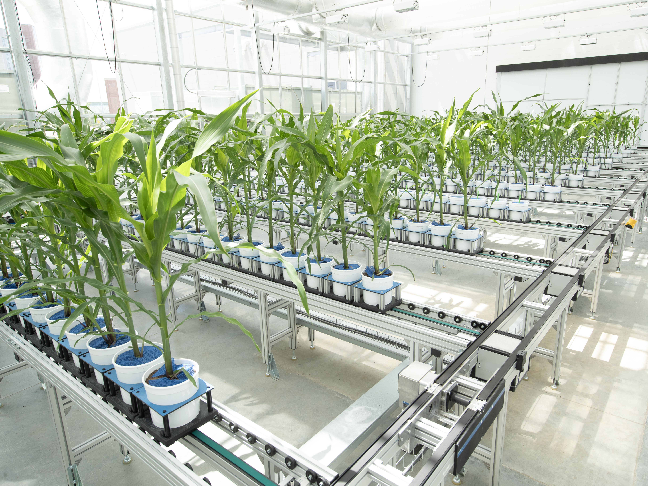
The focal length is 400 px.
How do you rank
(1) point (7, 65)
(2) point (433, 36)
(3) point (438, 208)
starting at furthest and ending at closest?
(2) point (433, 36) > (1) point (7, 65) > (3) point (438, 208)

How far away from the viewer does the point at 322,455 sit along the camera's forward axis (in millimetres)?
1323

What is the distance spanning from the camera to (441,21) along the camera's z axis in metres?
8.42

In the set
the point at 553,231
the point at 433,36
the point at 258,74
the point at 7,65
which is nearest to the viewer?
the point at 553,231

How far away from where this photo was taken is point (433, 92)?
12.2 meters

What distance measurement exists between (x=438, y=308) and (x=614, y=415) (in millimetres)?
1045

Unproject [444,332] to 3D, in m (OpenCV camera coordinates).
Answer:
(0.51, 0.38, 1.68)

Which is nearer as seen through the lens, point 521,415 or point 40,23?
point 521,415

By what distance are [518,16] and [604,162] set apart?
4.26 metres

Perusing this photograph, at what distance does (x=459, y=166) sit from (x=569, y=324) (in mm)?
1447

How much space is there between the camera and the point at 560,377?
2.21 m

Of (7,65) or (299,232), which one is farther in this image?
(7,65)

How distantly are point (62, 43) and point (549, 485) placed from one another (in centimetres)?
660

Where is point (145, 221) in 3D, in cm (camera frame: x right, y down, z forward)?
(-42, -5, 96)

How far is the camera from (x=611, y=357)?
93.3 inches

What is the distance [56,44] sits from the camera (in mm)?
5206

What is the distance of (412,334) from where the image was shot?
162 cm

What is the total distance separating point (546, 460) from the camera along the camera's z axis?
1666mm

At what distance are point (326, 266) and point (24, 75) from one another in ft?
16.7

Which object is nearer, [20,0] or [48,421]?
[48,421]

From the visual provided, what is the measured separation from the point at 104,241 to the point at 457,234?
97.4 inches

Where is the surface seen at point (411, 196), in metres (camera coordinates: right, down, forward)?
(0.72, -0.38, 3.28)

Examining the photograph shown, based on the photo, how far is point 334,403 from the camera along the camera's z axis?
86.1 inches
